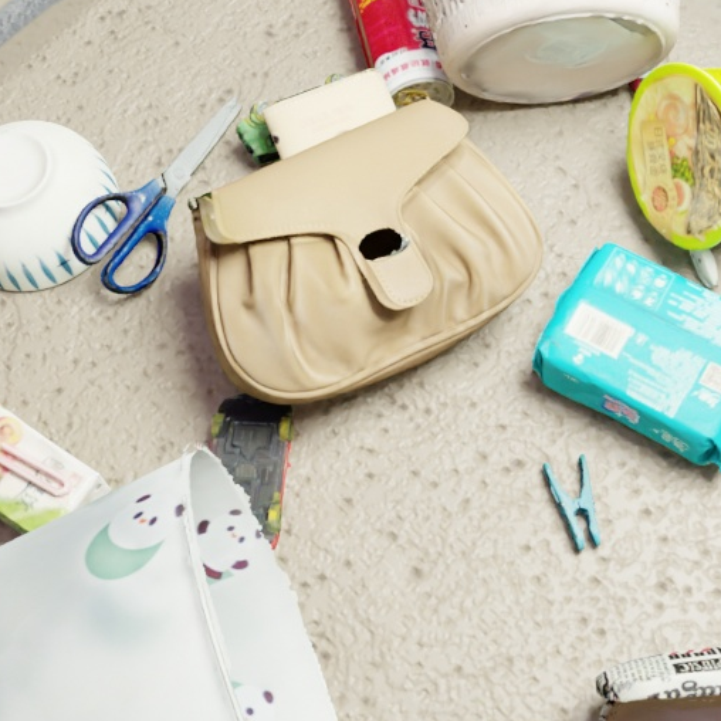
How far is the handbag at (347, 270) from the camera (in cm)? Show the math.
Endpoints: (209, 324), (515, 190)
True size: about 19.8 cm
Size in pixels = sqrt((515 - 209)^2 + (324 - 190)^2) = 334 px
Focal length: about 1300 px
Distance = focal length * true size / size in pixels = 1300 * 19.8 / 334 = 77.1 cm
